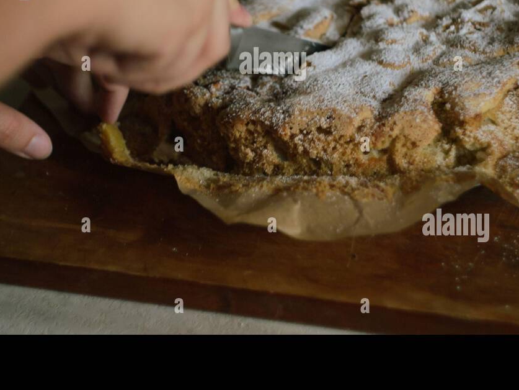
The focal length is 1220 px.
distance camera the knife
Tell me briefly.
I'd estimate 23.8 inches.

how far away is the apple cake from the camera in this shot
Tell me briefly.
Roughly 23.5 inches from the viewpoint.

